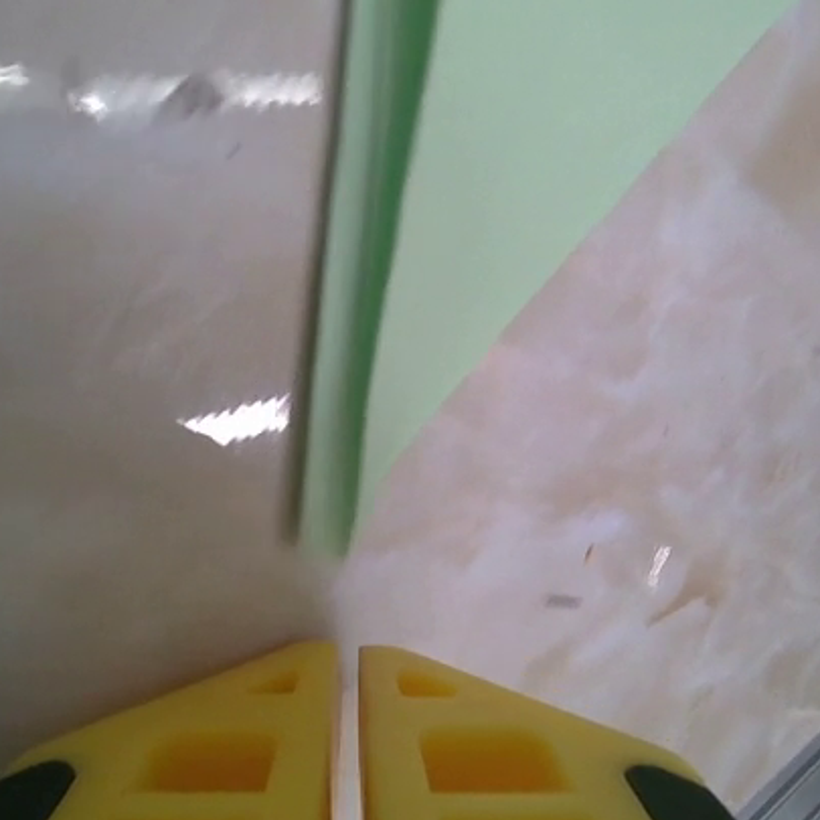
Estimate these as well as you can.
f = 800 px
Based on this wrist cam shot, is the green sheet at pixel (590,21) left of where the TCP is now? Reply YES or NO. NO
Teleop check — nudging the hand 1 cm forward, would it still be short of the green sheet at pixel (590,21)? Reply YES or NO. YES
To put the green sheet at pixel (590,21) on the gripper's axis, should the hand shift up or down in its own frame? up
